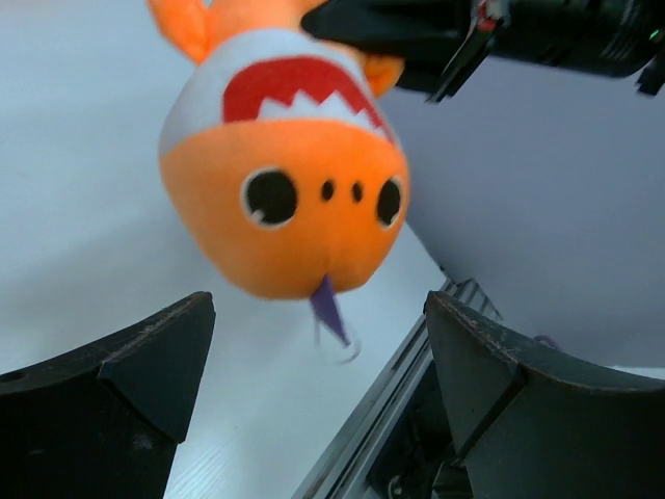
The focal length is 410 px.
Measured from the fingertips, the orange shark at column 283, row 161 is 2.1 inches away.
